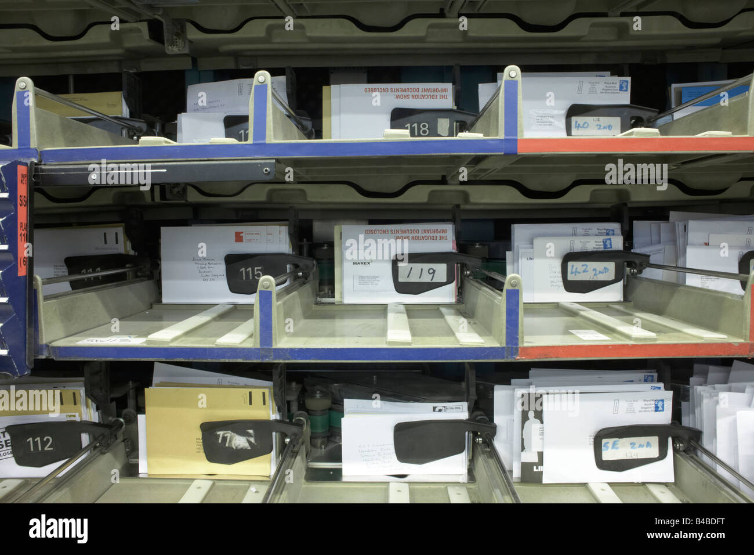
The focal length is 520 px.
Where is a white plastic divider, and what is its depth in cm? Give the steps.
Pixel: (671, 323)
Edge pixels: (609, 304), (727, 338)
Span in pixels = sqrt((727 - 609)^2 + (338 - 304)^2) = 123 px
Real span: about 20.1 cm
Depth = focal length * real span / span in pixels = 520 * 20.1 / 123 = 85.0 cm
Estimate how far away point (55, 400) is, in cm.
95.4
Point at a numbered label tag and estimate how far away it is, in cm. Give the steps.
Pixel: (98, 266)
Edge pixels: (68, 273), (142, 260)
Span in pixels = sqrt((142 - 68)^2 + (273 - 260)^2) = 75 px
Real span: about 15.0 cm
Depth = focal length * real span / span in pixels = 520 * 15.0 / 75 = 104.0 cm
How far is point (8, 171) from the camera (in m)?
0.75
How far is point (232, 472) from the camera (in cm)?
91.8
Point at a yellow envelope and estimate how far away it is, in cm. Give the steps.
Pixel: (186, 432)
Edge pixels: (147, 435), (274, 411)
Span in pixels = sqrt((274 - 147)^2 + (435 - 411)^2) = 129 px
Real span: about 22.9 cm
Depth = focal length * real span / span in pixels = 520 * 22.9 / 129 = 92.3 cm
